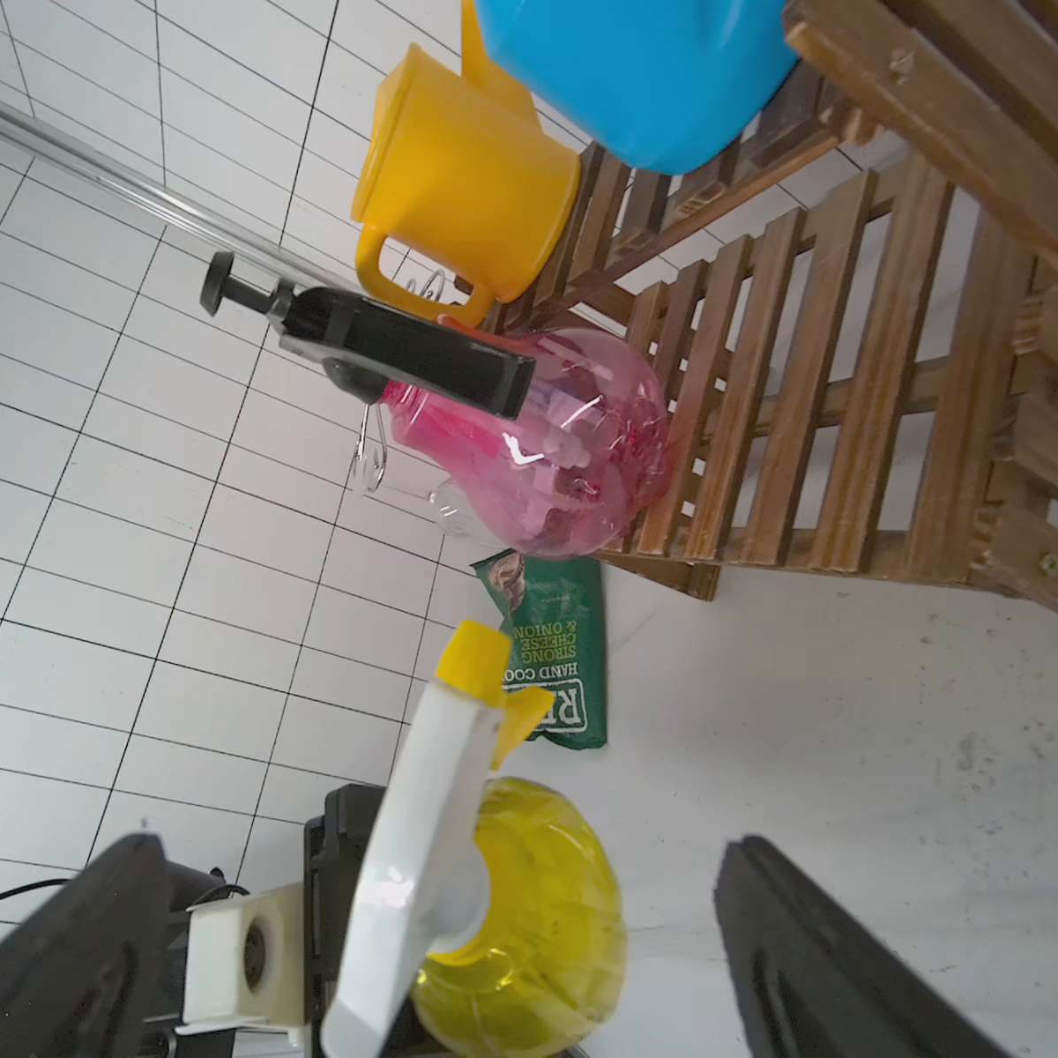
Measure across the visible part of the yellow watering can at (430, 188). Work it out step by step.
True size ≈ 12.7 cm
Opposite edges: (360, 237), (536, 116)
Size in the image = sqrt((536 - 360)^2 + (237 - 116)^2) = 214 px
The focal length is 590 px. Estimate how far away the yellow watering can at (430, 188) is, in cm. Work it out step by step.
Depth = focal length * true size / size in the image = 590 * 12.7 / 214 = 35.0 cm
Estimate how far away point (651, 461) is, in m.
0.374
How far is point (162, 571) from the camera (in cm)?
75.3
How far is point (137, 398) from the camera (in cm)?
77.4
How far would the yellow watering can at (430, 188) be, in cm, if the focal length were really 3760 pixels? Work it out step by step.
Depth = focal length * true size / size in the image = 3760 * 12.7 / 214 = 223.1 cm
